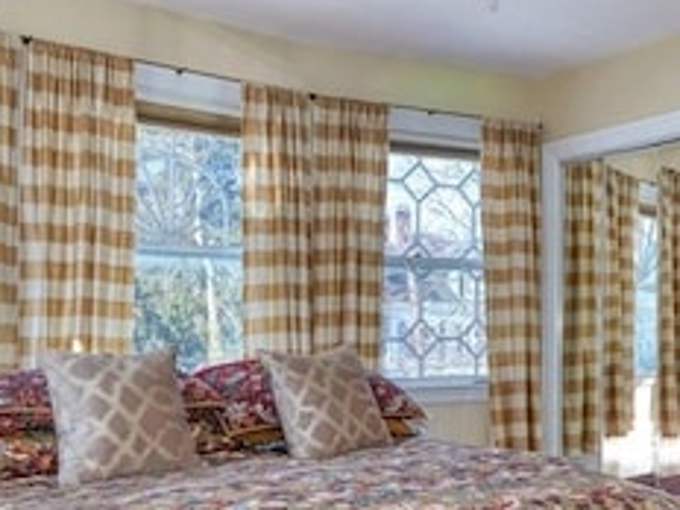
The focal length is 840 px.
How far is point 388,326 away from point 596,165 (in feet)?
5.56

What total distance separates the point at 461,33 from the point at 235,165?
1481 mm

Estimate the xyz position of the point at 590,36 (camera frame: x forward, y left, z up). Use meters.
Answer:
(4.84, -1.47, 1.25)

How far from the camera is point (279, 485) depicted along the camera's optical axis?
7.98 feet

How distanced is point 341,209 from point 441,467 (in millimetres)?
2583

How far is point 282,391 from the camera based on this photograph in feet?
10.7

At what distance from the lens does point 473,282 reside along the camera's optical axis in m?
5.50

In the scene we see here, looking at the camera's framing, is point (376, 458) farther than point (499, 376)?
No

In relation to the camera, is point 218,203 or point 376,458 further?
point 218,203

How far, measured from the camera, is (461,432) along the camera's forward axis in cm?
531

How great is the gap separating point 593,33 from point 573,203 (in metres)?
1.15

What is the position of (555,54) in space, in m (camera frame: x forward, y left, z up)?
(5.21, -1.36, 1.23)

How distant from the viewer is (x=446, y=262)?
17.9 feet

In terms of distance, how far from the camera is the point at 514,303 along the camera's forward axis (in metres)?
5.40

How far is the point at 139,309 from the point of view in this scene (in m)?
4.57

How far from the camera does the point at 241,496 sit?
7.43 ft

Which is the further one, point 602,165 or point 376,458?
point 602,165

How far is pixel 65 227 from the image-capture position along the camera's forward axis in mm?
4264

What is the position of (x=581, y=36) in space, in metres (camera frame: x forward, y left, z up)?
(4.86, -1.42, 1.25)

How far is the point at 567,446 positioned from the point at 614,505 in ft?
10.6

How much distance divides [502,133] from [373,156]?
96 centimetres
